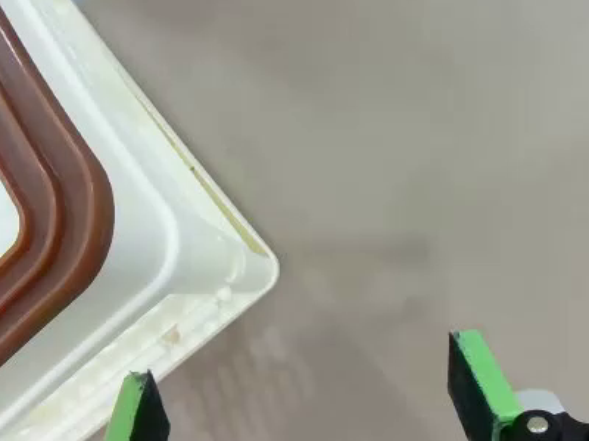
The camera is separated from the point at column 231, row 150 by 30.3 centimetres.
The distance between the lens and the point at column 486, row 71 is 29.1 centimetres.
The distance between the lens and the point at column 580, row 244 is 26.9 centimetres.
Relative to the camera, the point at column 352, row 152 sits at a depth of 29.5 centimetres.
